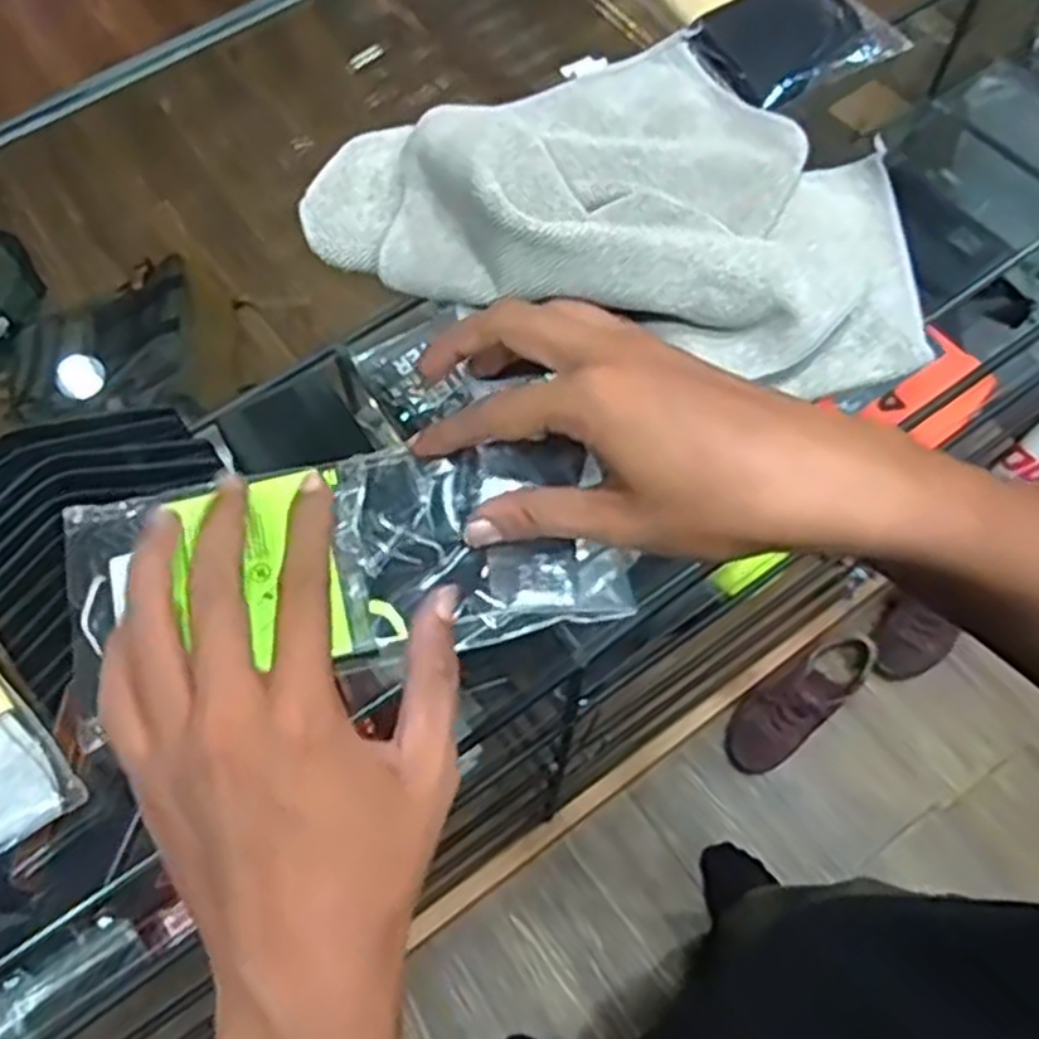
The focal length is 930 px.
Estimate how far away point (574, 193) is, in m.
0.393
